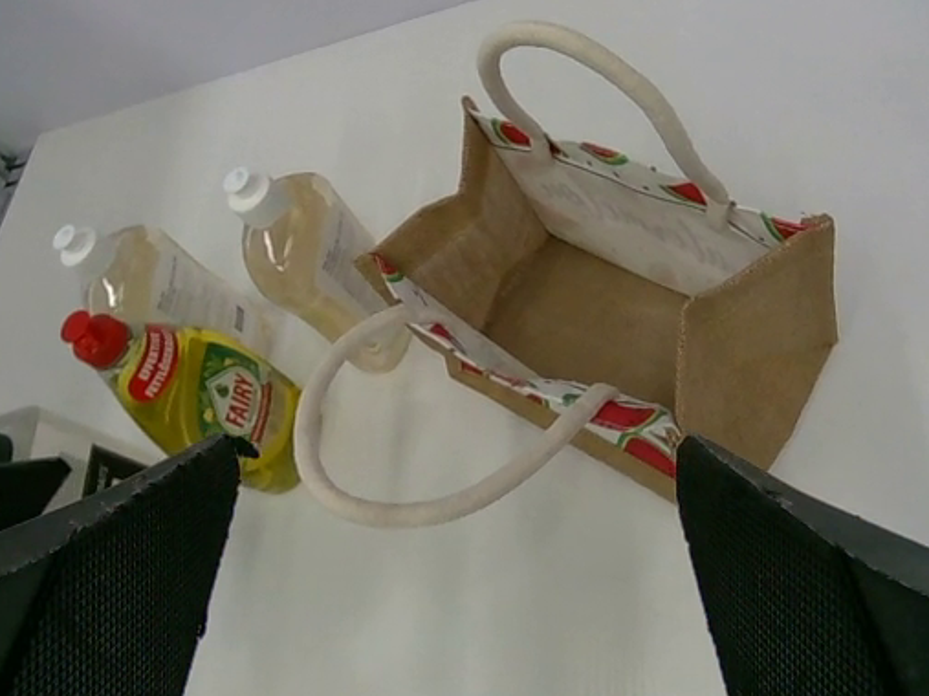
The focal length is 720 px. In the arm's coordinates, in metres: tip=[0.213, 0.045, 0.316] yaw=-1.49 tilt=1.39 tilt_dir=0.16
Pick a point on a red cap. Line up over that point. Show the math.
Red cap: at (98, 336)
Where the gripper would land: (668, 629)
Offset right in the picture ≈ -0.265 m
Offset up in the picture ≈ 0.140 m
Picture right, in the arm's axes = (cos(yaw), sin(yaw)) = (cos(-1.49), sin(-1.49)) = (0.081, -0.997)
Picture up, in the arm's axes = (-sin(yaw), cos(yaw)) = (0.997, 0.081)
Move = offset right × picture right + offset up × picture up = -0.265 × (0.081, -0.997) + 0.140 × (0.997, 0.081) = (0.118, 0.276) m
Target = tip + move = (0.213, 0.045) + (0.118, 0.276) = (0.331, 0.321) m
Distance to move = √(0.118² + 0.276²) = 0.300 m
Lined up to begin with (within 0.02 m)? 0.300 ≥ 0.02, so no
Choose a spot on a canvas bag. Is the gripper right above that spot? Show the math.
Canvas bag: at (631, 308)
Where the gripper would land: (668, 629)
Offset right in the picture ≈ 0.001 m
Offset up in the picture ≈ 0.204 m
Picture right, in the arm's axes = (cos(yaw), sin(yaw)) = (cos(-1.49), sin(-1.49)) = (0.081, -0.997)
Picture up, in the arm's axes = (-sin(yaw), cos(yaw)) = (0.997, 0.081)
Move = offset right × picture right + offset up × picture up = 0.001 × (0.081, -0.997) + 0.204 × (0.997, 0.081) = (0.203, 0.016) m
Target = tip + move = (0.213, 0.045) + (0.203, 0.016) = (0.416, 0.061) m
Distance to move = √(0.203² + 0.016²) = 0.204 m
Lined up (within 0.02 m)? 0.204 ≥ 0.02, so no
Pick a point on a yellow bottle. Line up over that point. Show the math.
Yellow bottle: at (191, 385)
Where the gripper would land: (668, 629)
Offset right in the picture ≈ -0.253 m
Offset up in the picture ≈ 0.136 m
Picture right, in the arm's axes = (cos(yaw), sin(yaw)) = (cos(-1.49), sin(-1.49)) = (0.081, -0.997)
Picture up, in the arm's axes = (-sin(yaw), cos(yaw)) = (0.997, 0.081)
Move = offset right × picture right + offset up × picture up = -0.253 × (0.081, -0.997) + 0.136 × (0.997, 0.081) = (0.115, 0.263) m
Target = tip + move = (0.213, 0.045) + (0.115, 0.263) = (0.328, 0.308) m
Distance to move = √(0.115² + 0.263²) = 0.287 m
Lined up to begin with (within 0.02 m)? 0.287 ≥ 0.02, so no
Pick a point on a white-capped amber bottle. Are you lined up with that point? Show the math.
White-capped amber bottle: at (138, 277)
Where the gripper would land: (668, 629)
Offset right in the picture ≈ -0.309 m
Offset up in the picture ≈ 0.222 m
Picture right, in the arm's axes = (cos(yaw), sin(yaw)) = (cos(-1.49), sin(-1.49)) = (0.081, -0.997)
Picture up, in the arm's axes = (-sin(yaw), cos(yaw)) = (0.997, 0.081)
Move = offset right × picture right + offset up × picture up = -0.309 × (0.081, -0.997) + 0.222 × (0.997, 0.081) = (0.196, 0.326) m
Target = tip + move = (0.213, 0.045) + (0.196, 0.326) = (0.409, 0.371) m
Distance to move = √(0.196² + 0.326²) = 0.380 m
Lined up (within 0.02 m)? 0.380 ≥ 0.02, so no
